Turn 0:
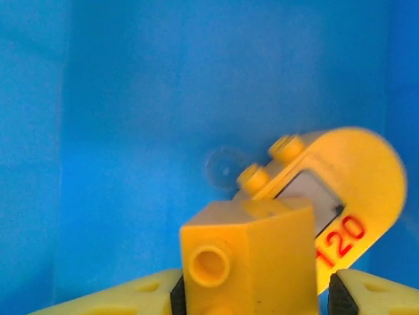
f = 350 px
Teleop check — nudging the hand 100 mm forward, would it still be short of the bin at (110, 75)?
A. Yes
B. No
B. No
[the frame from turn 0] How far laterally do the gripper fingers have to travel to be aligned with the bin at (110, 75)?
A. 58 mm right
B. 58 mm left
B. 58 mm left
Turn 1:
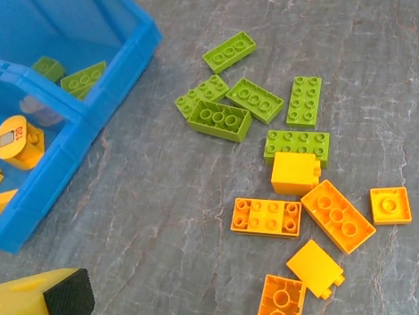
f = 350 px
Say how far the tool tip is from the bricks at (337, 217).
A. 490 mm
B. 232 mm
B. 232 mm
